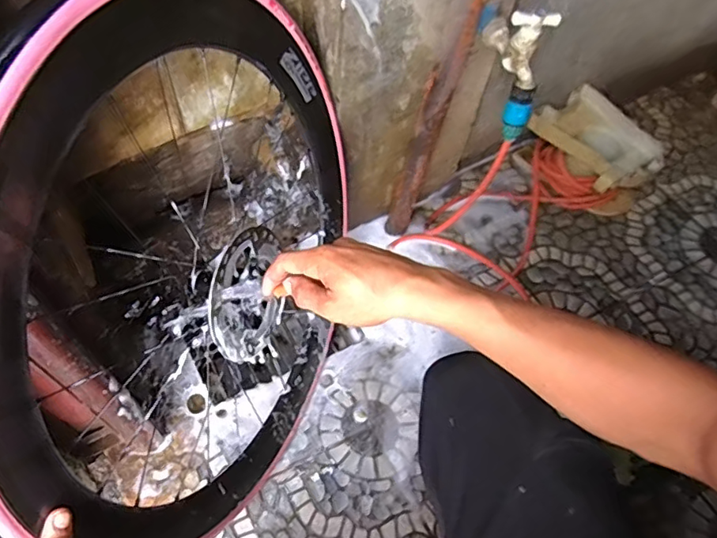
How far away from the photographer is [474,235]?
111.5cm

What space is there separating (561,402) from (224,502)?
45.1cm

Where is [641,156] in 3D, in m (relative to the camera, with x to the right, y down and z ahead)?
(0.545, -0.214, 1.131)

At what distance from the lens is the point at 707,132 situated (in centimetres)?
130.8

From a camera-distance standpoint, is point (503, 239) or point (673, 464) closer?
point (673, 464)

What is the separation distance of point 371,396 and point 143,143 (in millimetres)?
531

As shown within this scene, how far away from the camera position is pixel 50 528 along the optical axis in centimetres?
40.6

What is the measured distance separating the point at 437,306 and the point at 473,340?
0.133ft

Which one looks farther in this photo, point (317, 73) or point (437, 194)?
point (437, 194)

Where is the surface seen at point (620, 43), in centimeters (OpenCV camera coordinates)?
(52.3, -45.2, 118.8)

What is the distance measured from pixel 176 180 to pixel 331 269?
1.550ft

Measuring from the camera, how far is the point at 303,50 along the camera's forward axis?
27.20 inches

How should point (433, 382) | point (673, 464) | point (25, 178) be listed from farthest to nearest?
1. point (433, 382)
2. point (673, 464)
3. point (25, 178)

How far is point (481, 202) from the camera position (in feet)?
3.780

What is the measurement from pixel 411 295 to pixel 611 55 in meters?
0.995

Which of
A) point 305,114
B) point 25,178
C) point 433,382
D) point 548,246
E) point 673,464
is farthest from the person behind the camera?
point 548,246

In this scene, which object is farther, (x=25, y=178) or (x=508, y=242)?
(x=508, y=242)

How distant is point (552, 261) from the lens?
1.088m

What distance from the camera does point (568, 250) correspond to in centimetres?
110.6

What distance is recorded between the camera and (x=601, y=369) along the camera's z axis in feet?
1.349

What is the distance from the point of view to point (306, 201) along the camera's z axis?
35.34 inches

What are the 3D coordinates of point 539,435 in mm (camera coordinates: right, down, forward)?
(176, 167, 538)

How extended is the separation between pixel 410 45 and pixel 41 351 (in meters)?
0.620
